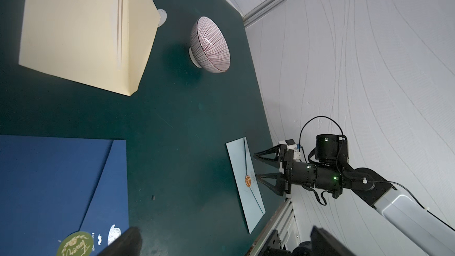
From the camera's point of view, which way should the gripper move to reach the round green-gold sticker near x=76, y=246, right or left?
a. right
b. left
b.
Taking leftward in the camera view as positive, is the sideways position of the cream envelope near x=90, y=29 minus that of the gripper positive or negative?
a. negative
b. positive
b.
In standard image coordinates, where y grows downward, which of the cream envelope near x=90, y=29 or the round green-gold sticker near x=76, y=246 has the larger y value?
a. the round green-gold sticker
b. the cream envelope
a.
